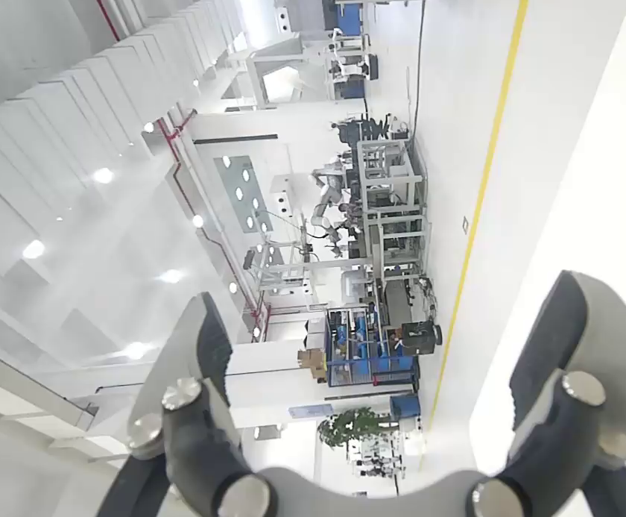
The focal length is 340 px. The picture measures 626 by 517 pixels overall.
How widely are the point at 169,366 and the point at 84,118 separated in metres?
5.296

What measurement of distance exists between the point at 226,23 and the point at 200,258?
4.345 m

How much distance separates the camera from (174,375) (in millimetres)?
96

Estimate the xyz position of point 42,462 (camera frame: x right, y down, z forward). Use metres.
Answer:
(-3.274, 2.566, 4.765)

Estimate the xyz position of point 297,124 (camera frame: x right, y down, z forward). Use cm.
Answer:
(-21.9, -258.0, 670.9)

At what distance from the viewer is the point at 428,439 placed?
451.5 centimetres

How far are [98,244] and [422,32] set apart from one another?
5.053 m

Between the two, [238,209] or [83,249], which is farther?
[238,209]

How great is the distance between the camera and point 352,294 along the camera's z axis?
4.593 m

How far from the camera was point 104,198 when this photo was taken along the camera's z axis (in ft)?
18.352

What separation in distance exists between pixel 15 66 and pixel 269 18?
3882mm

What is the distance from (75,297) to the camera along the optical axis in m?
5.071

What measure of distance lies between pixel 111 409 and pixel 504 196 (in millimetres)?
5699

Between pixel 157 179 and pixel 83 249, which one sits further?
pixel 157 179

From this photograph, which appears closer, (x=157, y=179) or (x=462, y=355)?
(x=462, y=355)

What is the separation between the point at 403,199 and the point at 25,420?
17.880 feet

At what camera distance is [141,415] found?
0.291 ft

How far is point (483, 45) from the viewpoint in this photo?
2003 mm

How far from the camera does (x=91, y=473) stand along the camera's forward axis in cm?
521.1

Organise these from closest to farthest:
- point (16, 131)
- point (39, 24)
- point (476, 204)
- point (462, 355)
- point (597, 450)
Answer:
point (597, 450) < point (476, 204) < point (462, 355) < point (16, 131) < point (39, 24)

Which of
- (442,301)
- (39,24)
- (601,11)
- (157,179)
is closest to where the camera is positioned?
(601,11)

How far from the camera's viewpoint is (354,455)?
6.051m

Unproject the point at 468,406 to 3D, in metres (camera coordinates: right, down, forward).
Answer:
(1.420, 1.350, 2.758)
